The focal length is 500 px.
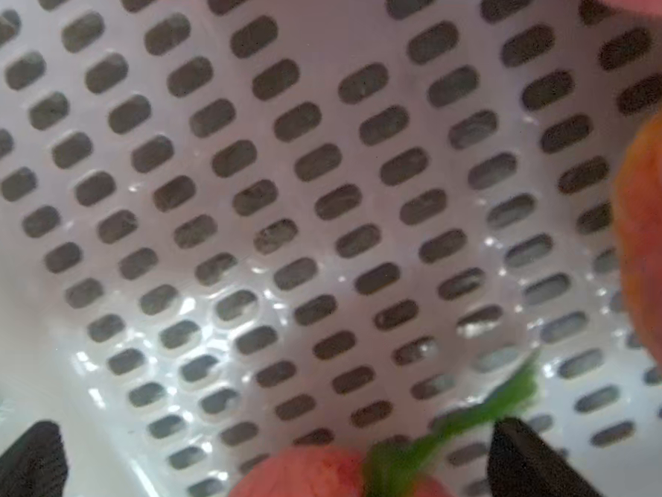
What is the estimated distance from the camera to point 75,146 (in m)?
0.107

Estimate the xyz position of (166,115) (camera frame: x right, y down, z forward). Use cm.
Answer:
(-3.7, -2.8, 10.4)

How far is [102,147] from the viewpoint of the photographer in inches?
4.23

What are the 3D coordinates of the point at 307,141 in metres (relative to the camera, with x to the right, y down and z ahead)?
(-0.006, -0.022, 0.106)

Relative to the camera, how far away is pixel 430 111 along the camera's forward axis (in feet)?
0.343

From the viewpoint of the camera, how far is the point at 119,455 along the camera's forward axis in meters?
0.131

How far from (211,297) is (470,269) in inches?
2.36

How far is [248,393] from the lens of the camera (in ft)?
0.425

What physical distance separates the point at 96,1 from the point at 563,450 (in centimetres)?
14.4

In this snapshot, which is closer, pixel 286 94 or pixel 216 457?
pixel 286 94

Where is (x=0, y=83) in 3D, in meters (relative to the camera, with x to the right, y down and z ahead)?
(-0.074, -0.034, 0.100)

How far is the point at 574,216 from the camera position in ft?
0.375

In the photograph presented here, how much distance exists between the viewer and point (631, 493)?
0.137 meters

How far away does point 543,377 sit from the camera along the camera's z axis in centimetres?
12.9

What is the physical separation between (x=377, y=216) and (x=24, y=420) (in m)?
0.090

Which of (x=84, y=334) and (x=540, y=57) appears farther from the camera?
(x=84, y=334)

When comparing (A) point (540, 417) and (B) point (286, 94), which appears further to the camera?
(A) point (540, 417)

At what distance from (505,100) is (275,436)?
0.302 ft

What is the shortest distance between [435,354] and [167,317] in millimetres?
65

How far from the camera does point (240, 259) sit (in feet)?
0.386
